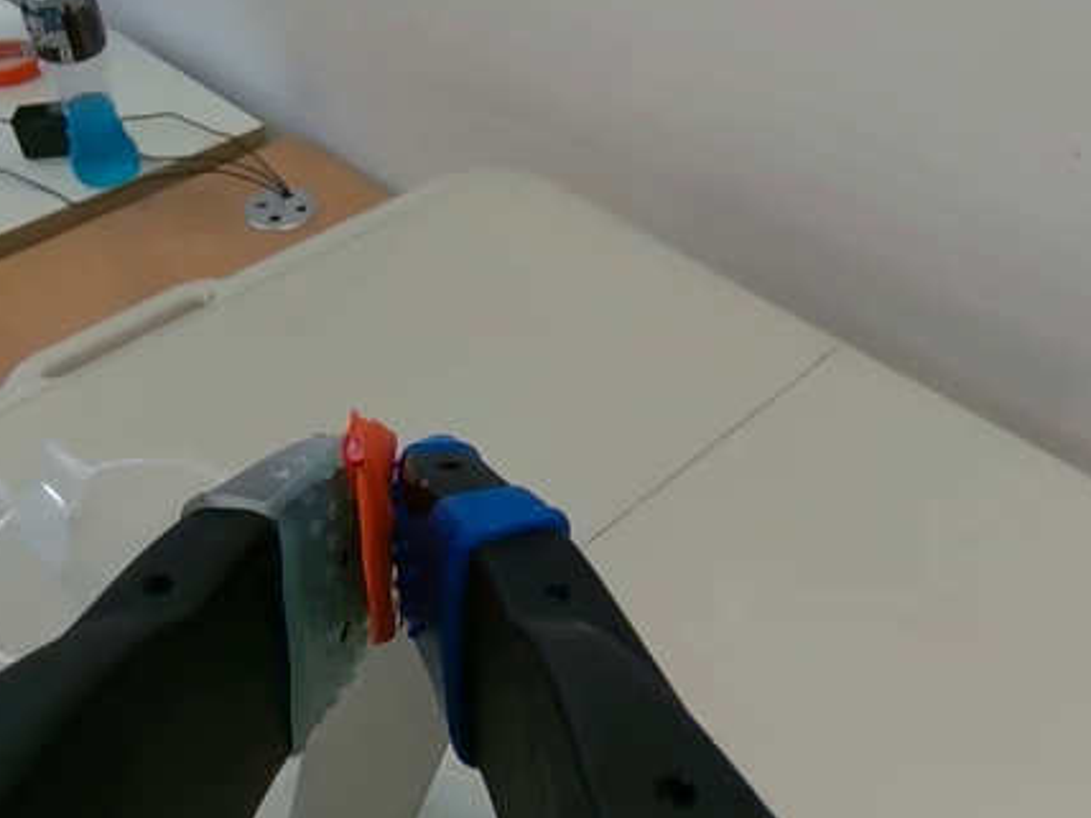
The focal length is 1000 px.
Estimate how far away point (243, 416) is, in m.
0.49
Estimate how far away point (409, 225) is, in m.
0.60
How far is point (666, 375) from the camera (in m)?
0.51
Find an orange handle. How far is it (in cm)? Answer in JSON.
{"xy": [373, 518], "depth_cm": 12.2}
